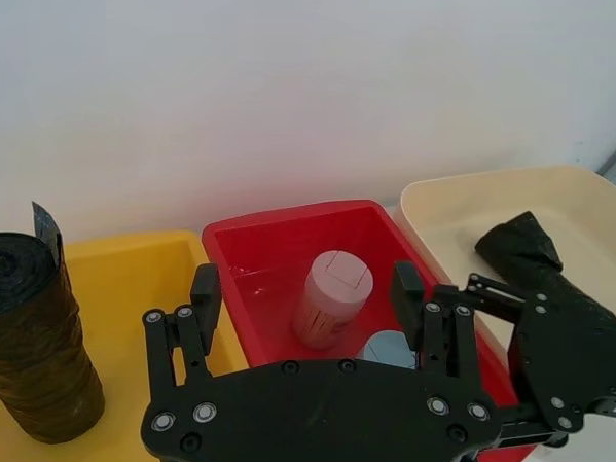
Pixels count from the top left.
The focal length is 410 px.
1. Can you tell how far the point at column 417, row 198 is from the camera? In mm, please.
479 millimeters from the camera.
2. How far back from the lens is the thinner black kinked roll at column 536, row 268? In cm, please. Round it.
Its depth is about 48 centimeters.
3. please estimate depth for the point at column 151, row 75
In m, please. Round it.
About 0.29 meters from the camera.
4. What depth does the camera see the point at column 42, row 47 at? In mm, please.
Estimated at 243 millimeters.
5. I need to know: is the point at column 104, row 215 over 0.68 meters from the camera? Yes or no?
No
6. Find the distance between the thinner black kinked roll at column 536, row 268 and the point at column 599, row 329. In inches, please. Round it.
Just about 11 inches.
